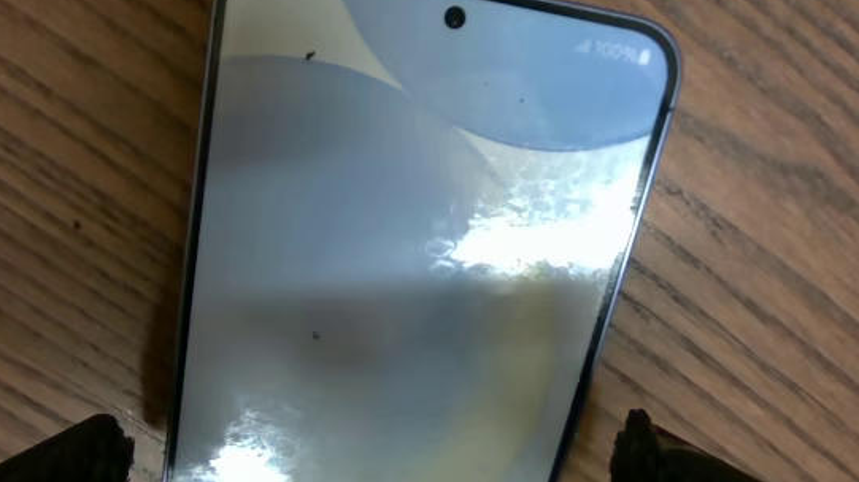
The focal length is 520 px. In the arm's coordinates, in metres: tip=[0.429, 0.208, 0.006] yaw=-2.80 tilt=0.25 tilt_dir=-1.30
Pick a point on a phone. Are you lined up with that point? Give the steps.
Phone: pixel (437, 111)
Spot straight below the gripper: (372, 434)
Offset right in the picture: about 0.010 m
Offset up in the picture: about 0.060 m
Picture right, in the arm's axes = (cos(yaw), sin(yaw)) = (cos(-2.80), sin(-2.80)) = (-0.942, -0.335)
Picture up, in the arm's axes = (-sin(yaw), cos(yaw)) = (0.335, -0.942)
Move = offset right * picture right + offset up * picture up = 0.010 * (-0.942, -0.335) + 0.060 * (0.335, -0.942) = (0.011, -0.060) m
Target = tip + move = (0.429, 0.208) + (0.011, -0.060) = (0.440, 0.148) m
Length of the move = sqrt(0.011^2 + (-0.060)^2) = 0.061 m
Lined up (within 0.02 m)? 0.061 >= 0.02, so no
